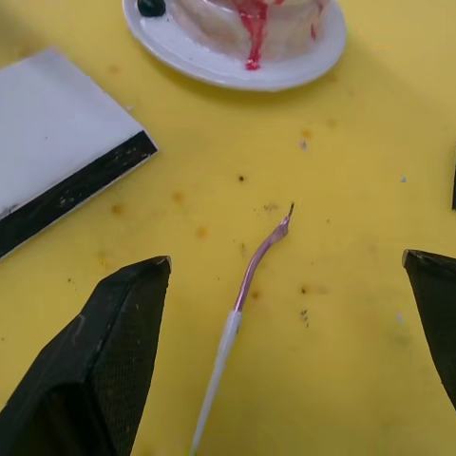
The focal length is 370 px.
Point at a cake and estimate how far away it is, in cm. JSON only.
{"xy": [256, 32], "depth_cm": 16.8}
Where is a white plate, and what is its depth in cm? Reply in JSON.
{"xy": [161, 35], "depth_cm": 18.0}
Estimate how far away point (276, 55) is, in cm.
17.9
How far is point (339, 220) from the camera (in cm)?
16.4
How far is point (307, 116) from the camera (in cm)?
18.8
